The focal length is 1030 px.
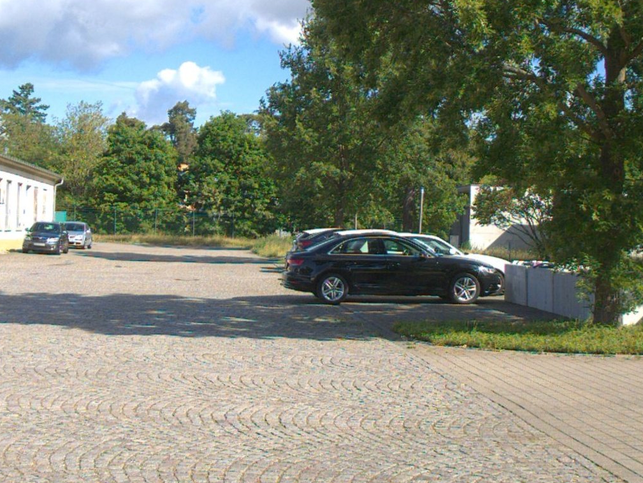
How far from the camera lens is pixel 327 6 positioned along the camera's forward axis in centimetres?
1382

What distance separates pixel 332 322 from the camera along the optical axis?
17.3m

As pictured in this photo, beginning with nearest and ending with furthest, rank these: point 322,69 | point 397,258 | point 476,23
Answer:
point 476,23 → point 397,258 → point 322,69

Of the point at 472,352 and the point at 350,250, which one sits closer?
the point at 472,352

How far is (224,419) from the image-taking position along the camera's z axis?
8166 mm

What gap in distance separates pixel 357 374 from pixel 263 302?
35.6 feet

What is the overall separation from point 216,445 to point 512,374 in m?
5.04

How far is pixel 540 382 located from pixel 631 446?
10.2 ft

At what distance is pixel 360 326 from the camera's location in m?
16.9

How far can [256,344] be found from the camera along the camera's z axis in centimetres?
1355

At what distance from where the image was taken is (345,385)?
1016cm

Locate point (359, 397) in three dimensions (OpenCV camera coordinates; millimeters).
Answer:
(346, 1355, 9475)

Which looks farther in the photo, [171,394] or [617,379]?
[617,379]

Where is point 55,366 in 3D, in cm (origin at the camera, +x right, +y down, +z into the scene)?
(-282, 127, 1077)

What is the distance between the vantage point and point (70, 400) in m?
8.83

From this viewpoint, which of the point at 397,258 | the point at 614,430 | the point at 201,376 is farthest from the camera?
the point at 397,258

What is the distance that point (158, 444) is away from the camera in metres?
7.16

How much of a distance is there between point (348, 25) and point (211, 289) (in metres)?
12.9

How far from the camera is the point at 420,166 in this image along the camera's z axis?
139 feet

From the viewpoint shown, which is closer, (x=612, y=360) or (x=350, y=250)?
(x=612, y=360)

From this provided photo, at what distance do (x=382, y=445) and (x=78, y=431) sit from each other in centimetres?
221

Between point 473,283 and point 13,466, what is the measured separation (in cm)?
1668

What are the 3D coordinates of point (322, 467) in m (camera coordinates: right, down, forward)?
(0.00, 1.40, 6.74)
